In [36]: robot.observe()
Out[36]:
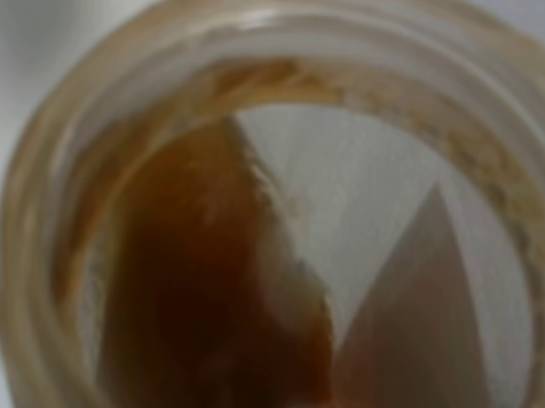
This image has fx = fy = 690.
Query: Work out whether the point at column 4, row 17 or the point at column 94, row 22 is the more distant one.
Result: point at column 94, row 22
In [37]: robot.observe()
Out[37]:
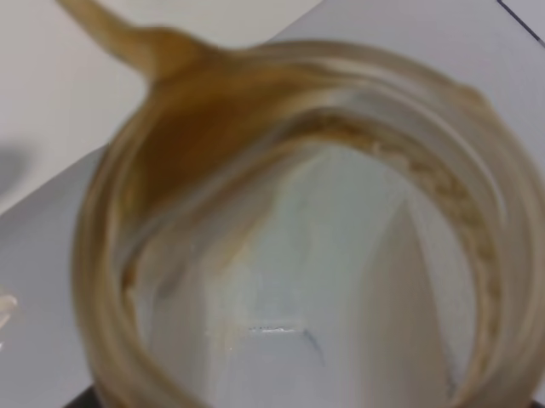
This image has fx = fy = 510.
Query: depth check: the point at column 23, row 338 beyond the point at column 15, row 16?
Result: yes
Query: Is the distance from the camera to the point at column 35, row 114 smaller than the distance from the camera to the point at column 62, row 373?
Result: yes
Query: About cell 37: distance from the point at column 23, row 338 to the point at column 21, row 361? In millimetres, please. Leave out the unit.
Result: 18
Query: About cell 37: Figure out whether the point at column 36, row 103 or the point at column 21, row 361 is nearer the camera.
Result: point at column 36, row 103
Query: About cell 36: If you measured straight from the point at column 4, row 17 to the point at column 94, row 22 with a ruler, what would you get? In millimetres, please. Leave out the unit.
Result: 48
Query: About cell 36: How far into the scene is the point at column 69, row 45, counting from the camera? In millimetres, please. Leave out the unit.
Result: 265
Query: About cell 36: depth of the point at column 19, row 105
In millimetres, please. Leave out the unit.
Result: 251
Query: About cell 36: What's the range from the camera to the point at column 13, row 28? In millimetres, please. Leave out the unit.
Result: 239
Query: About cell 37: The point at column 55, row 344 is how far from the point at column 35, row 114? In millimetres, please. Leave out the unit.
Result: 206
